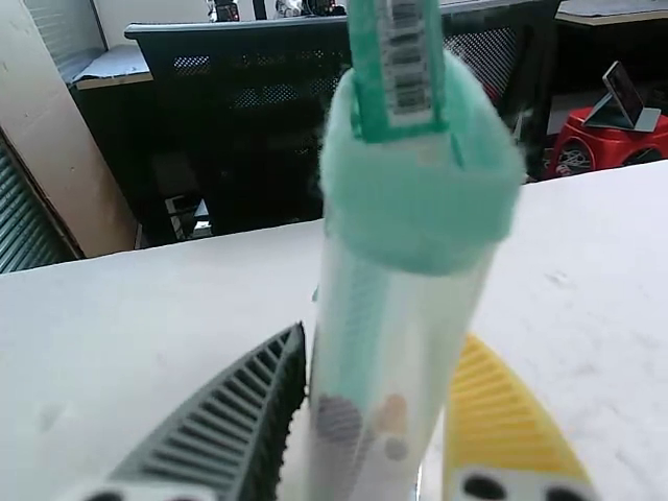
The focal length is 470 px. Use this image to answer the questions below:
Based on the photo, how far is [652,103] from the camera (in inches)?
71.26

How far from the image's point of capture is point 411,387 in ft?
0.302

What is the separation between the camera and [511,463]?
0.271ft

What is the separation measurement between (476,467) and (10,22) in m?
1.160

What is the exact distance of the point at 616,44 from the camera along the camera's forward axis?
1907 millimetres

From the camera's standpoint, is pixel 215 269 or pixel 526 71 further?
pixel 526 71

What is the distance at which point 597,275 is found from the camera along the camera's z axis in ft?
1.236

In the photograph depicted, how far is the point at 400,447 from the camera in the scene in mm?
102

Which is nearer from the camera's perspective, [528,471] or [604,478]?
[528,471]

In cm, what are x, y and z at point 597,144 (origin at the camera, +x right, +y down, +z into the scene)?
(93.6, -38.2, 168.5)

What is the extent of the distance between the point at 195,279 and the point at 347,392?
0.343m

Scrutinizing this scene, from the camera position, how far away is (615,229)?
1.408 ft

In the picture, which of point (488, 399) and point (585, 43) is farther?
point (585, 43)

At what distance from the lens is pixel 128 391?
31.3cm

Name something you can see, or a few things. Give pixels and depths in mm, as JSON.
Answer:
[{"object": "tube", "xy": [399, 63], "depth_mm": 72}]

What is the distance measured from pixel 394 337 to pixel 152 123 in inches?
57.95

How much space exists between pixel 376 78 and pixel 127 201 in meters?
1.317

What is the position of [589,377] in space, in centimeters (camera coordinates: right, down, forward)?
(15.8, 7.8, 29.3)
